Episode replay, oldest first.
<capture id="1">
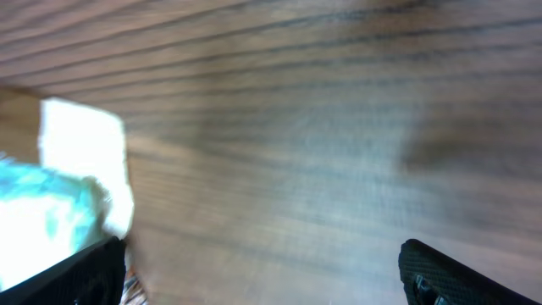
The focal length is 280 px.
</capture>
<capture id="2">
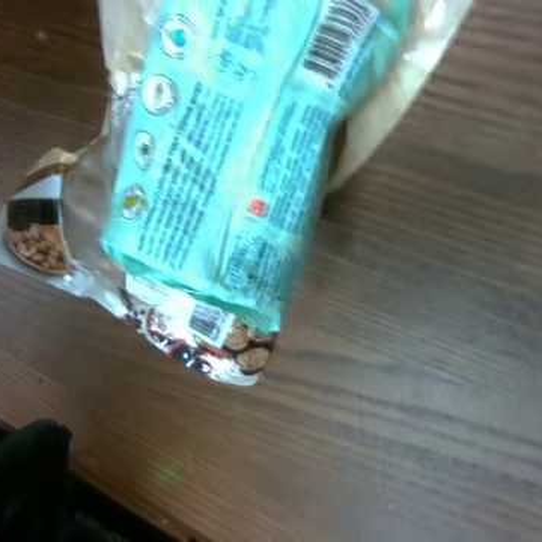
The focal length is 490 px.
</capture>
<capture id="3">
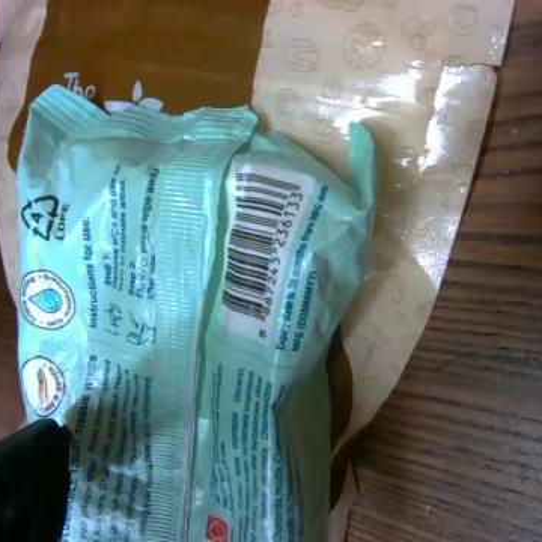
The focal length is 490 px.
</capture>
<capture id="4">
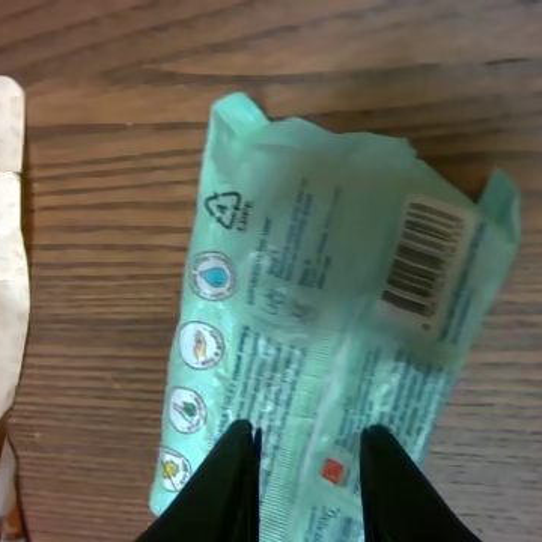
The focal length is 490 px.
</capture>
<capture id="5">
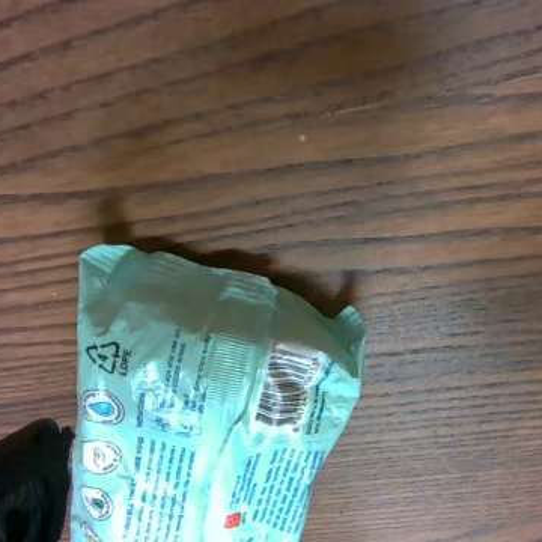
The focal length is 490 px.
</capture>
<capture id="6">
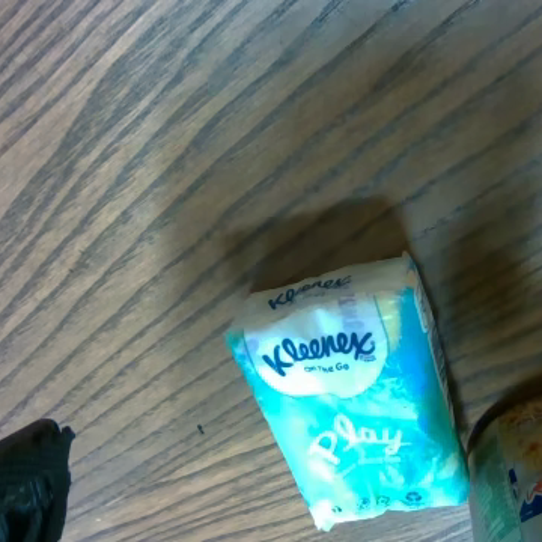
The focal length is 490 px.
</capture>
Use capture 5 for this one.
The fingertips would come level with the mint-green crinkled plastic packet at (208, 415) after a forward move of 3.3cm.
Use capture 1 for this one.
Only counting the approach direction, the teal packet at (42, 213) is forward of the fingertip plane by 5.2cm.
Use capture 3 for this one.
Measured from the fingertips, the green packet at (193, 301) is 3.8cm away.
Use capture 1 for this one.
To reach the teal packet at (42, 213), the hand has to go left.
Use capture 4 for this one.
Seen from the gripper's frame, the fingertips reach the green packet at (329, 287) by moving 0.1cm to the right, 2.6cm up and 1.8cm forward.
